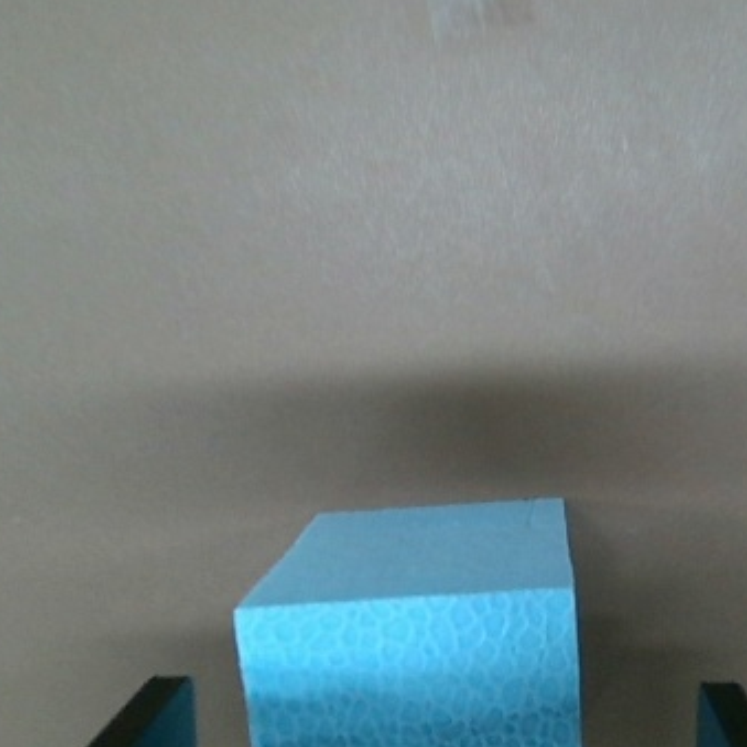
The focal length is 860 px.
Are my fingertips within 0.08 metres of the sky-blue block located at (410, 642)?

Yes

